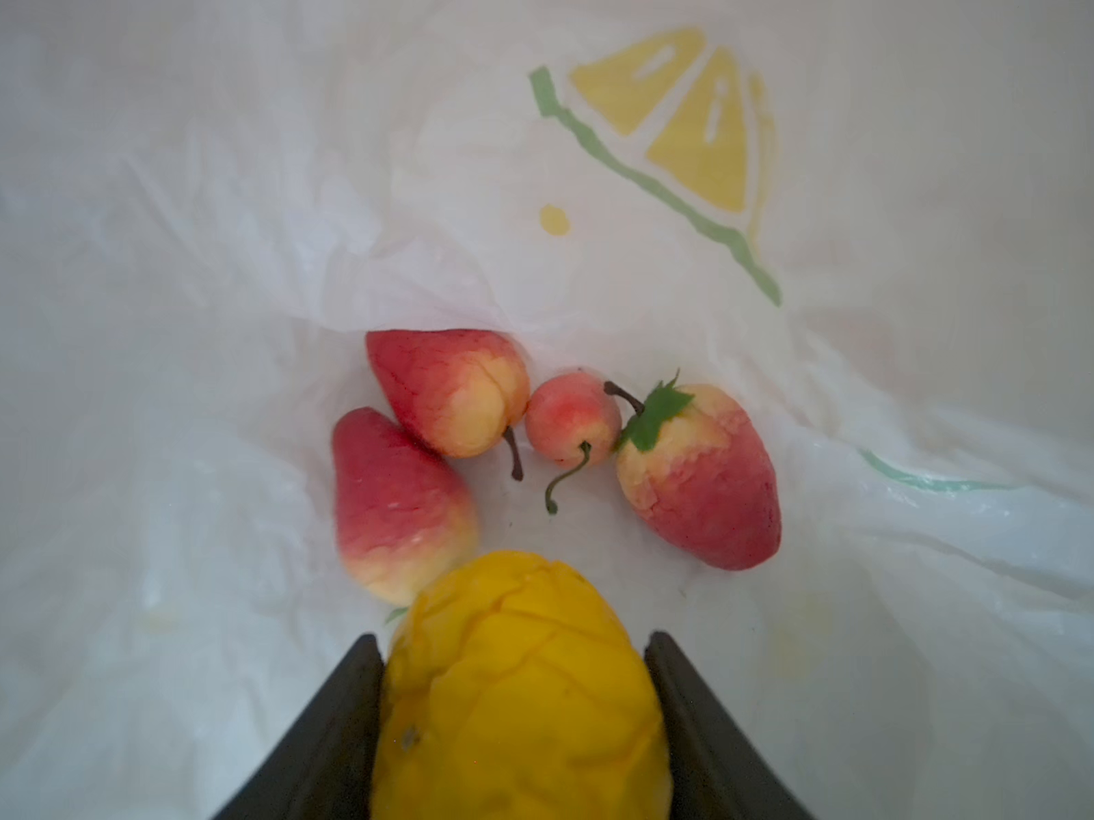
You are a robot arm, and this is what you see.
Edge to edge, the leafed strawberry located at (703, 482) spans 0.06 m.
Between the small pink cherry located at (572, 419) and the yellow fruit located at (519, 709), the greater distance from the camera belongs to the small pink cherry.
